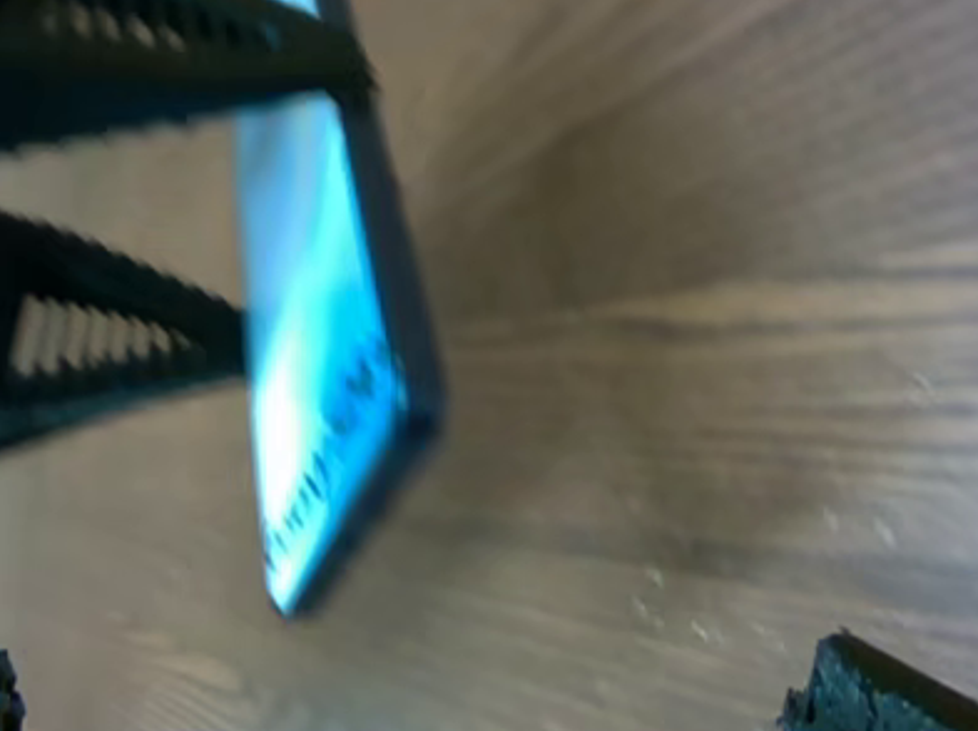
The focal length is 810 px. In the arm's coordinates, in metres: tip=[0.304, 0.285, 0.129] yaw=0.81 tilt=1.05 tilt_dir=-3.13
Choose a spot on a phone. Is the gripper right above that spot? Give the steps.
Phone: pixel (344, 369)
Spot straight below the gripper: (899, 628)
Gap right in the picture ≈ -0.022 m
Gap up in the picture ≈ 0.041 m
Picture right, in the arm's axes = (cos(yaw), sin(yaw)) = (cos(0.81), sin(0.81)) = (0.689, 0.724)
Picture up, in the arm's axes = (-sin(yaw), cos(yaw)) = (-0.724, 0.689)
Move = gap right · picture right + gap up · picture up = -0.022 · (0.689, 0.724) + 0.041 · (-0.724, 0.689) = (-0.045, 0.012) m
Goal = tip + move = (0.304, 0.285) + (-0.045, 0.012) = (0.259, 0.297) m
Length of the move = √((-0.045)² + 0.012²) = 0.047 m
Lined up (within 0.02 m)? 0.047 ≥ 0.02, so no
